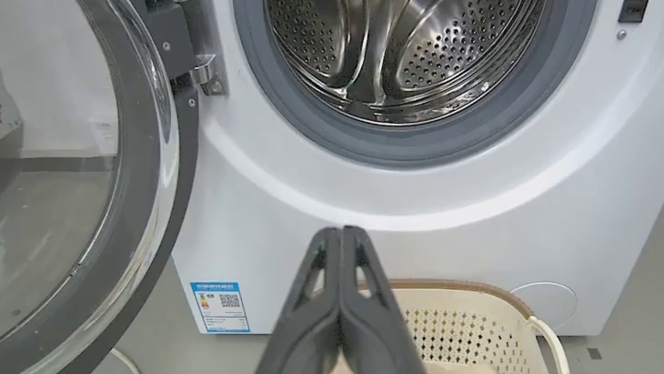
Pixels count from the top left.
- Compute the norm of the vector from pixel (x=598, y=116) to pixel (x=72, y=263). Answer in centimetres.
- 51.9 cm
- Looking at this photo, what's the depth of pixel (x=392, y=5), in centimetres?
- 76.8 cm
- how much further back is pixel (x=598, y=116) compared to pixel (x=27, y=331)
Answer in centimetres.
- 14.2 cm
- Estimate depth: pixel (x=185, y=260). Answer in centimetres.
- 59.5 cm
